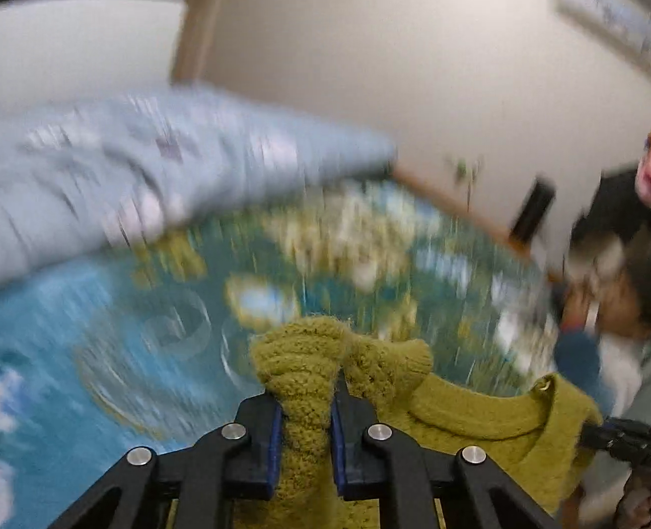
Query: At what distance from the camera does the surface at 164,338 appear?
Result: 275 mm
Query: I'd like to know the distance between the surface at 109,197 and the surface at 516,83.
Result: 2090 mm
Query: Kindly provide the distance between the surface at 164,338 and the surface at 146,379.
Result: 51 mm
Query: How far from the camera would you say the surface at 516,83 is?
Result: 1390 mm
Query: Along the viewing direction, how far away is the surface at 79,191?
Result: 316 mm
Query: Give me the range from the camera to the surface at 115,158.
Result: 402 mm
Query: Distance of the surface at 146,379 from the lens?
Result: 234 mm
